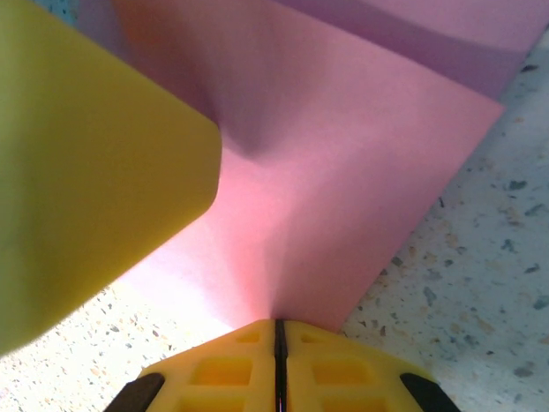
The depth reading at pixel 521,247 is 6.3 centimetres.
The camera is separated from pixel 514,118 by 5.7 centimetres.
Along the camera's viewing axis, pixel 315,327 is 8.2 centimetres out.
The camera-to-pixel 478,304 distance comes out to 6.9 centimetres.
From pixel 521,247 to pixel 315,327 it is 4.6 centimetres.
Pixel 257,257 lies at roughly 8.5 centimetres from the camera.
